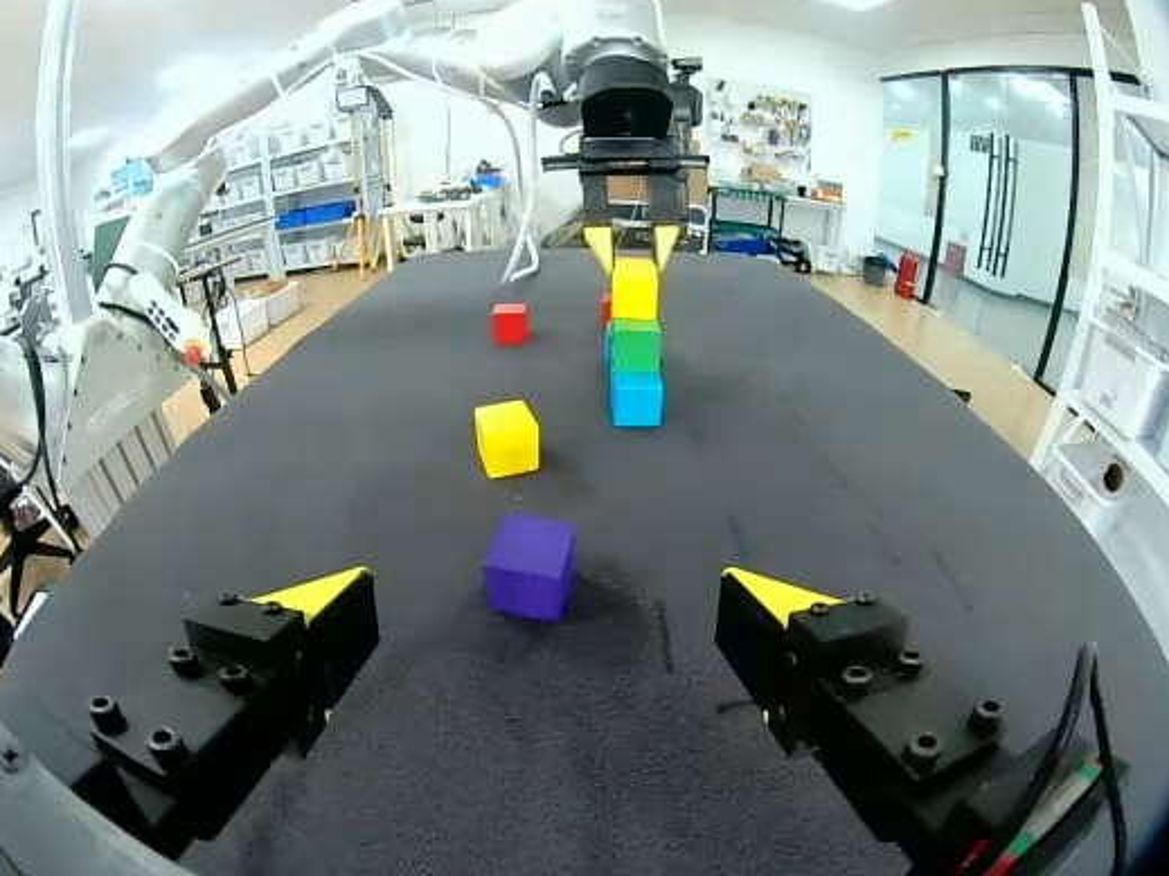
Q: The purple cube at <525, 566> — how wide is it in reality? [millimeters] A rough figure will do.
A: approx. 32 mm
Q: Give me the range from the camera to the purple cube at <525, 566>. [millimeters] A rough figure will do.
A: approx. 168 mm
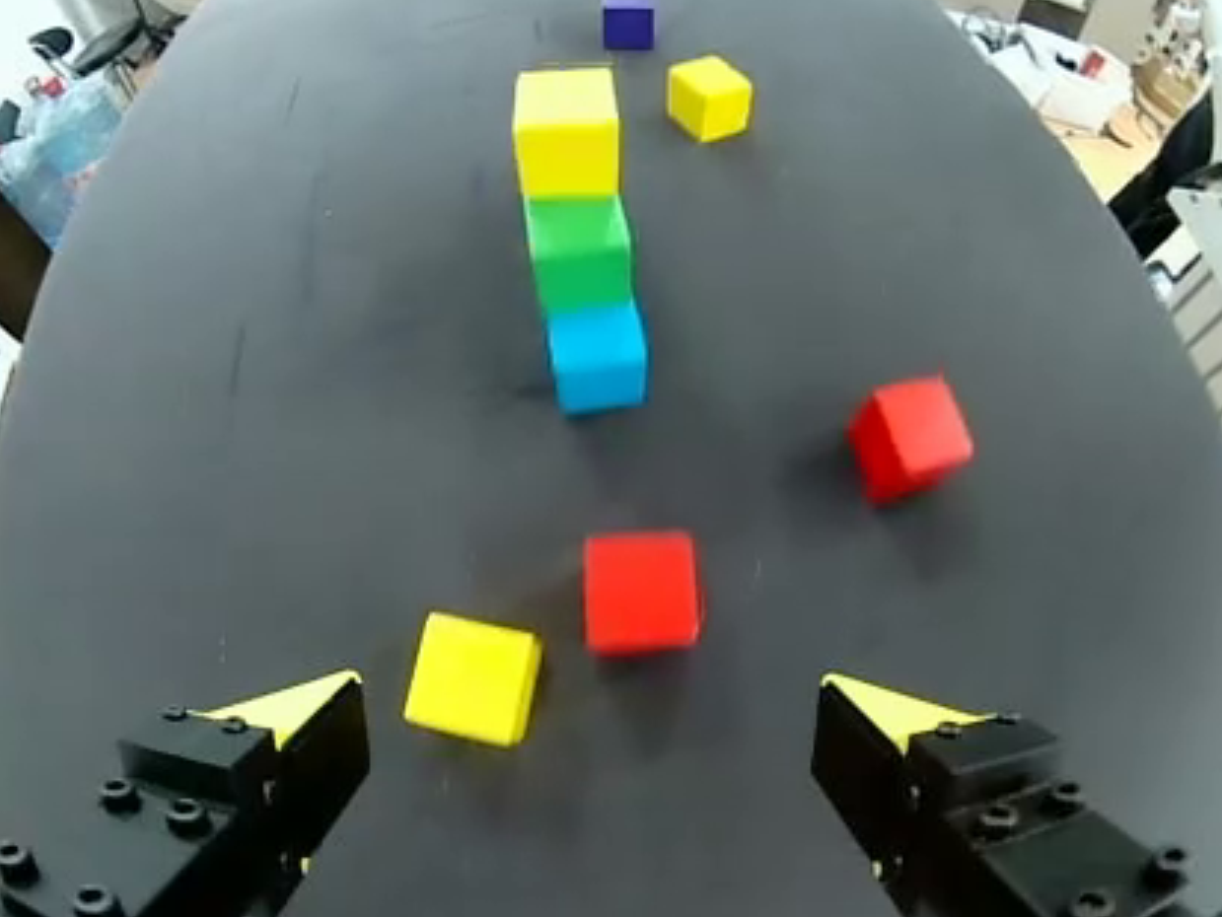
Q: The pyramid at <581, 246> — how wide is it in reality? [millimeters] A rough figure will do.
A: approx. 31 mm
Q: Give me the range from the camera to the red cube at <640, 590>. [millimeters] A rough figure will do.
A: approx. 168 mm
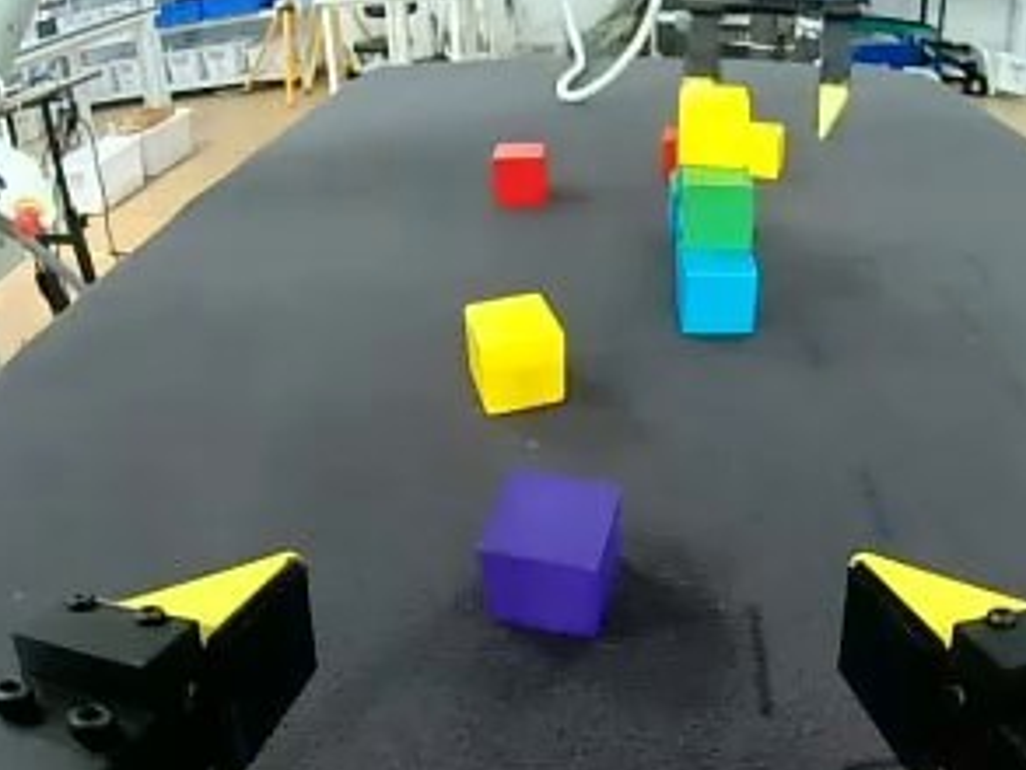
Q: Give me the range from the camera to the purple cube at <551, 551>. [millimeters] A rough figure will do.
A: approx. 168 mm
